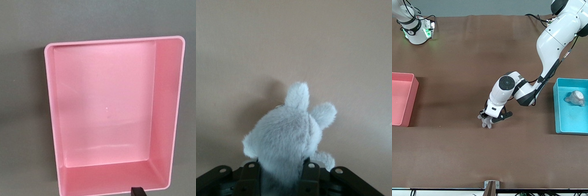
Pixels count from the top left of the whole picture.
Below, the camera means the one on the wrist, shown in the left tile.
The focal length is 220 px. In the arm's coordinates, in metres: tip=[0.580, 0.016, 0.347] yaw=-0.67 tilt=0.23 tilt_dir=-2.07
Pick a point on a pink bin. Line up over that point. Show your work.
Pink bin: at (110, 115)
Where the gripper would land: (66, 84)
Offset right in the picture ≈ 0.099 m
Offset up in the picture ≈ -0.077 m
Picture right, in the arm's axes = (cos(yaw), sin(yaw)) = (cos(-0.67), sin(-0.67)) = (0.784, -0.621)
Picture up, in the arm's axes = (-sin(yaw), cos(yaw)) = (0.621, 0.784)
Move = offset right × picture right + offset up × picture up = 0.099 × (0.784, -0.621) + (-0.077) × (0.621, 0.784) = (0.030, -0.122) m
New position = tip + move = (0.580, 0.016) + (0.030, -0.122) = (0.610, -0.106) m
Length of the move = √(0.030² + (-0.122)²) = 0.126 m
Lined up already (within 0.02 m)? 0.126 ≥ 0.02, so no
